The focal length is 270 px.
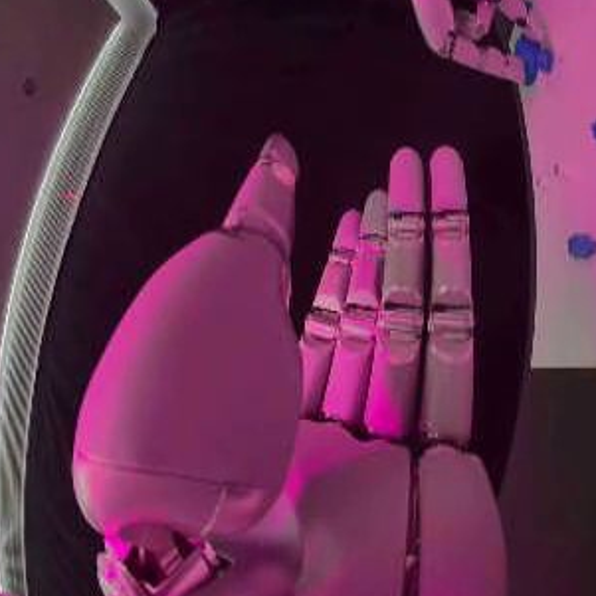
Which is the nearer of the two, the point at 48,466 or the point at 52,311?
the point at 48,466

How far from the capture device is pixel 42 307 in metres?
1.007

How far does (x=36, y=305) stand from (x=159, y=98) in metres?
1.073

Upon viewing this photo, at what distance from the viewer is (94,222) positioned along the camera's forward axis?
1.010m

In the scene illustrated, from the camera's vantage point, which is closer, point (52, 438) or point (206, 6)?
point (52, 438)

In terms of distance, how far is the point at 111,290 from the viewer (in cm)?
86.0

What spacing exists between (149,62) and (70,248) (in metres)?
0.975

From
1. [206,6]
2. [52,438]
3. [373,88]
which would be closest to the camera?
[373,88]

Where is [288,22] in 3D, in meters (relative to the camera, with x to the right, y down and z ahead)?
(-0.018, -0.843, 0.828)

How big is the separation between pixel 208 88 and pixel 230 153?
0.346 metres

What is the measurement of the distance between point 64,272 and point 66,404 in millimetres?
546

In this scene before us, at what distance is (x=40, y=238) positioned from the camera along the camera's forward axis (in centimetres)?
98.5

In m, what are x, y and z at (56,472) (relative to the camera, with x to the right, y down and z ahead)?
(-0.970, 0.623, 0.767)

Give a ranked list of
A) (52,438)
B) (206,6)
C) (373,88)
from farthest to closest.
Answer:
1. (206,6)
2. (52,438)
3. (373,88)

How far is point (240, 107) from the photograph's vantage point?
817 millimetres

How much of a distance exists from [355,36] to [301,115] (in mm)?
306

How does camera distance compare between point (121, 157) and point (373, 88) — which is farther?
point (121, 157)

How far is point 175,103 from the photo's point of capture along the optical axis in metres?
0.966

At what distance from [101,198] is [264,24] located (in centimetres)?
97.1

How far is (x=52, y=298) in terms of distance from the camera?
104.3cm

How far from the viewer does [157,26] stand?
1.289 metres

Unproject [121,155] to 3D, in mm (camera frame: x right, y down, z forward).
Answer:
(-836, -533, 1042)

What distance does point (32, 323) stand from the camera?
0.975m
